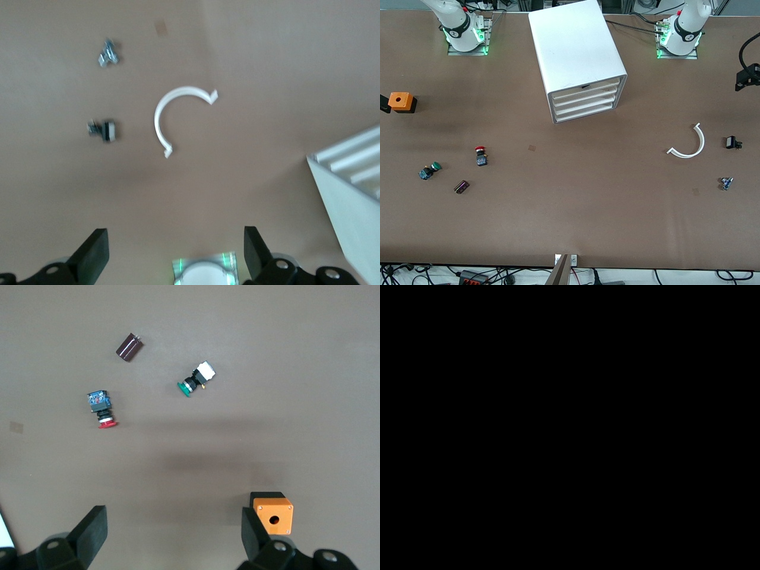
The dark cylinder at 129,347 sits 0.46 m from the camera.
The camera is separated from the spot at 306,440 by 0.53 m.
The estimated depth of the spot at 364,372 from the camera is 0.50 m.
From where the picture was taken, the green-capped switch at 196,380 is about 0.48 m away.
The depth of the orange box at 273,514 is 0.50 m.
The picture puts the spot at 355,305 at a depth of 0.47 m.
